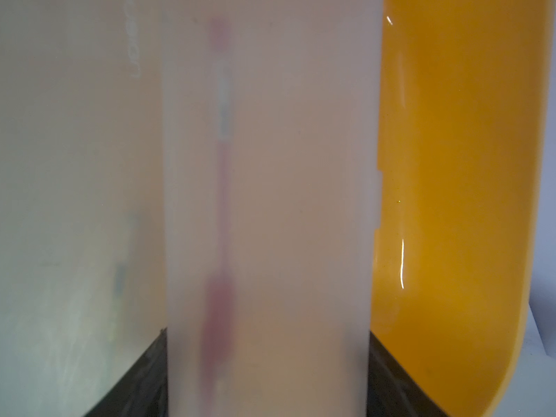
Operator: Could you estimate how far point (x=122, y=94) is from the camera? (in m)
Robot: 0.093 metres
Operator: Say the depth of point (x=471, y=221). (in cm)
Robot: 14.4 centimetres
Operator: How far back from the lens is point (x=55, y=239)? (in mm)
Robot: 86 millimetres
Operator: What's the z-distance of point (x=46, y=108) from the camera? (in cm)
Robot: 8.1 centimetres
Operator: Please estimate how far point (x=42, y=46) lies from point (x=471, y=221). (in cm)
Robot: 21.9 centimetres
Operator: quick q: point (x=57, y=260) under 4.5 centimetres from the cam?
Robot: No
